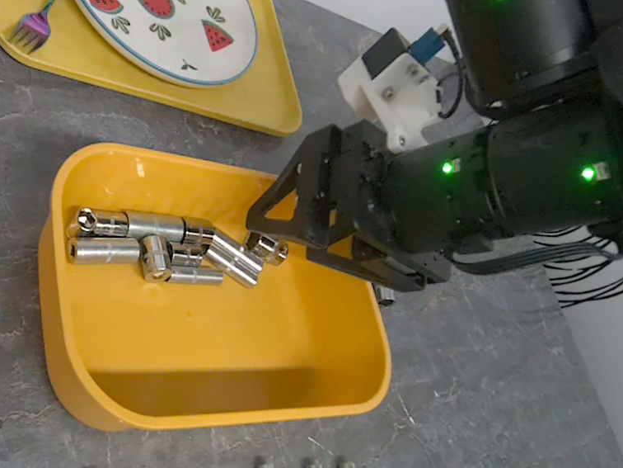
lens-to-pixel [205, 306] distance (meters): 0.400
pixel [14, 278] distance to camera (meters): 0.307
depth at pixel [72, 411] (meters): 0.284
